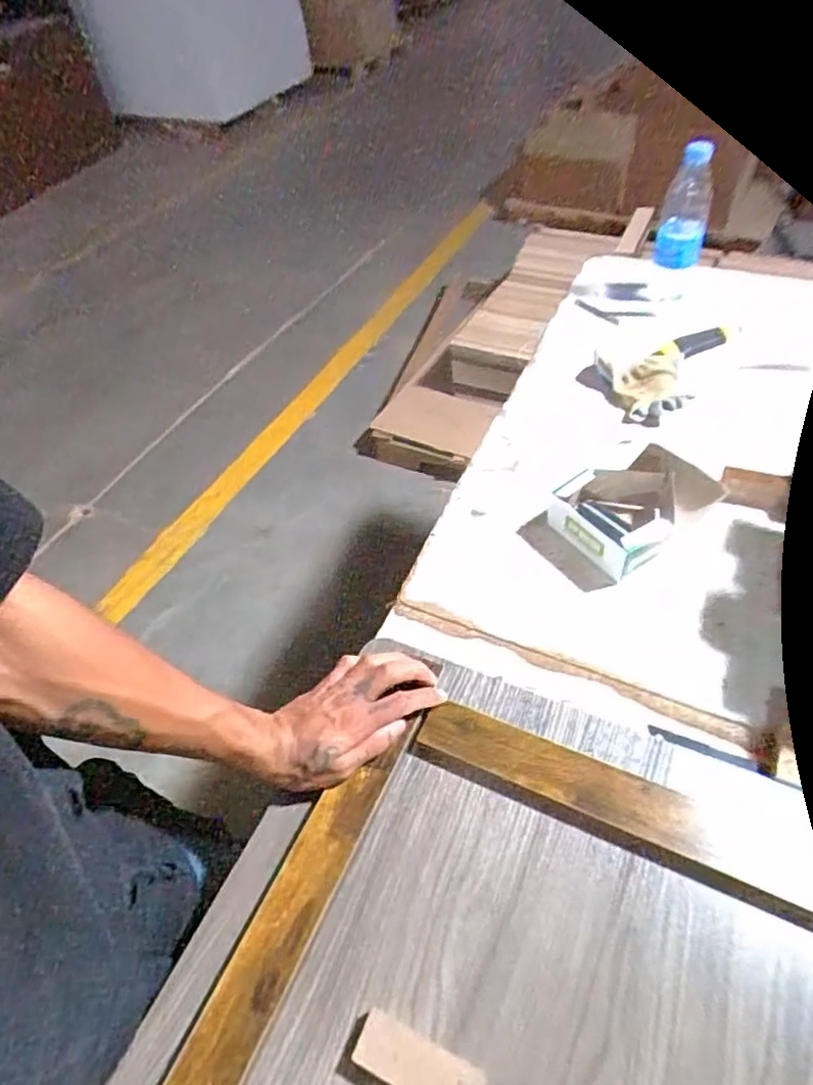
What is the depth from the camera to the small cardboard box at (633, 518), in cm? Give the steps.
Edges: (554, 567), (682, 458)
Real span parallel to the image plane ~ 18.1 cm
Span in pixels = sqrt((682 - 554)**2 + (567 - 458)**2) = 168 px
Focal length ~ 620 px
Depth = focal length * real span / span in pixels = 620 * 18.1 / 168 = 66.8 cm
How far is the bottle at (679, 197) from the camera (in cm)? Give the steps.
Edges: (702, 139), (672, 270)
Real span parallel to the image plane ~ 19.0 cm
Span in pixels = sqrt((702 - 672)**2 + (270 - 139)**2) = 134 px
Depth = focal length * real span / span in pixels = 620 * 19.0 / 134 = 87.9 cm
